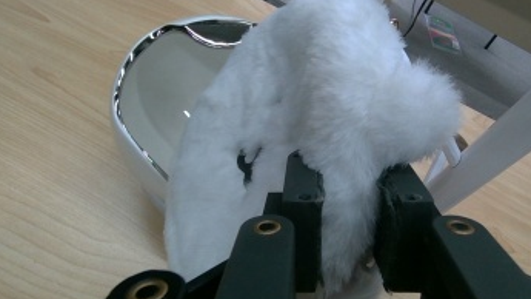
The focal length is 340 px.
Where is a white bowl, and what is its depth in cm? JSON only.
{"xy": [174, 60], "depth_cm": 21.6}
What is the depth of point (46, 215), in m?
0.23
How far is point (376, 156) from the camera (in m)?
0.09
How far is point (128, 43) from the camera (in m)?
0.33
